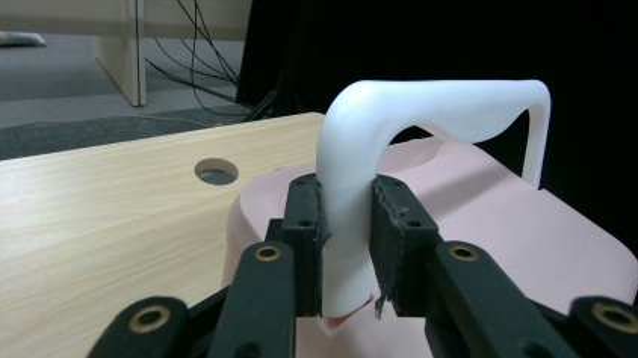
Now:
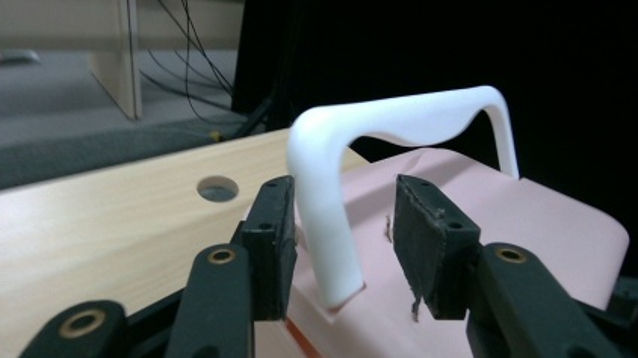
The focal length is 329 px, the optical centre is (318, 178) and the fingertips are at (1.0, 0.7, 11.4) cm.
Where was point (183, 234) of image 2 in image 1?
[177, 216]
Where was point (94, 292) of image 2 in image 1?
[77, 270]
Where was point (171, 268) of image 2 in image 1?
[162, 250]
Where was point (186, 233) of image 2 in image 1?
[181, 214]
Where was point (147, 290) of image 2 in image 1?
[135, 271]
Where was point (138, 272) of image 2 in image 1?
[127, 252]
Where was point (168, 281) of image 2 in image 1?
[159, 263]
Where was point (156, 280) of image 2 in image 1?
[144, 261]
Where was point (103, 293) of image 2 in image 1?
[88, 272]
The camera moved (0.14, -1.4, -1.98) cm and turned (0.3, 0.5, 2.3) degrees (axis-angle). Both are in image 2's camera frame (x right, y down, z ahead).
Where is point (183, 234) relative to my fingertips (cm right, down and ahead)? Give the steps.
In image 1: (177, 216)
Lens distortion: small, but the point shifts too little to triangulate reliably
Depth ~ 33.3 cm
Right of the camera = (x - centre x) * depth / focal length = (183 - 318) * 33.3 / 329 = -13.7 cm
Down from the camera = (y - centre y) * depth / focal length = (234 - 178) * 33.3 / 329 = 5.7 cm
From the fingertips = (right, down, depth) - fingertips = (-13.7, 5.7, 33.3) - (1.0, 0.7, 11.4) = (-14.7, 5.0, 21.9) cm
If I closed now, would that point be between the fingertips? no
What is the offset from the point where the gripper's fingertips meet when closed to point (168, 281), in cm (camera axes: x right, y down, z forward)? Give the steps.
In image 1: (159, 263)
Lens distortion: small
With the camera's turn undone = (159, 263) rotated by (-0.3, -0.5, -2.3) degrees = (159, 272)
Disparity in x = 159 - 168 = -9 px, too small to triangulate
Depth ~ 29.0 cm
Right of the camera = (x - centre x) * depth / focal length = (168 - 318) * 29.0 / 329 = -13.2 cm
Down from the camera = (y - centre y) * depth / focal length = (281 - 178) * 29.0 / 329 = 9.1 cm
From the fingertips = (right, down, depth) - fingertips = (-13.2, 9.1, 29.0) - (1.0, 0.7, 11.4) = (-14.2, 8.4, 17.6) cm
If I closed now, would that point be between the fingertips? no
